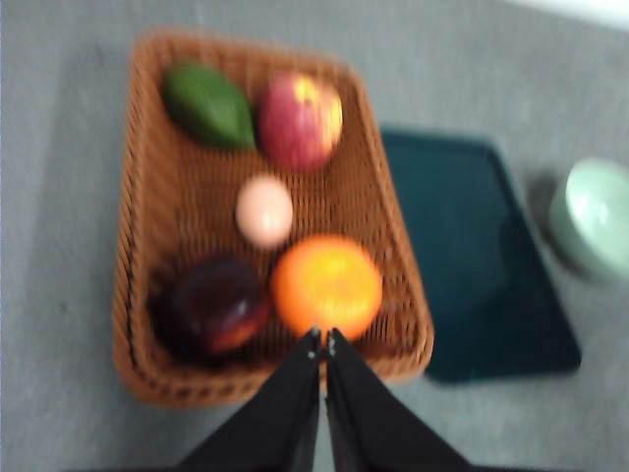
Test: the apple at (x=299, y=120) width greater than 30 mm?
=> Yes
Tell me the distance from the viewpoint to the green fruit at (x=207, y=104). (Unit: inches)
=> Roughly 13.5 in
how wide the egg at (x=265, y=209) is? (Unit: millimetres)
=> Roughly 41 mm
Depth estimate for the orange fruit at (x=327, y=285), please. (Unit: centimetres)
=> Roughly 28.7 cm
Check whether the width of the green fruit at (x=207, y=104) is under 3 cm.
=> No
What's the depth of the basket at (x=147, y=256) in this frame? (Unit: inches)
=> Roughly 11.0 in
